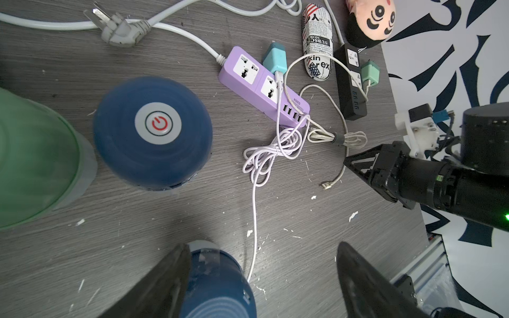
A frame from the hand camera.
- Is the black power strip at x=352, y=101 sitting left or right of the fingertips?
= right
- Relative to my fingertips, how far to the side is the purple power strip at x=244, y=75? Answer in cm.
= 2.1 to the left
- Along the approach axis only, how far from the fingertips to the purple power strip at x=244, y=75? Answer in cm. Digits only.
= 22.7
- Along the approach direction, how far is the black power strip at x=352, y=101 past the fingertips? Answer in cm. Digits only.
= 32.4
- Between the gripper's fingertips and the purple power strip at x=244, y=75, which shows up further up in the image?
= the purple power strip at x=244, y=75
